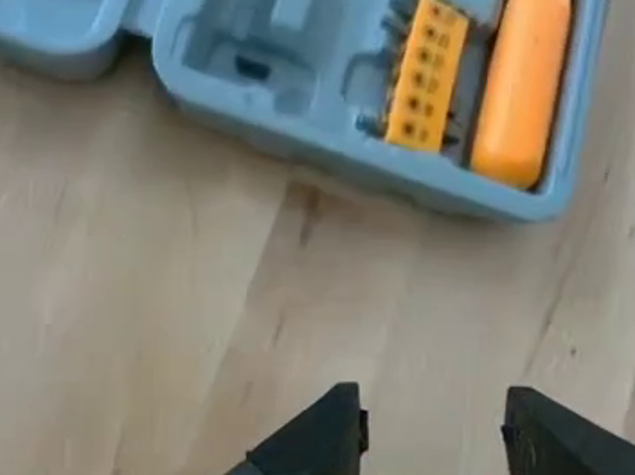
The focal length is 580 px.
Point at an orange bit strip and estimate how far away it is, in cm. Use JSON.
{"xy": [420, 69], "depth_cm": 16.7}
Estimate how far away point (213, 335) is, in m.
0.160
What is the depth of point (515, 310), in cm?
18.6
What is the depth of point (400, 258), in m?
0.178
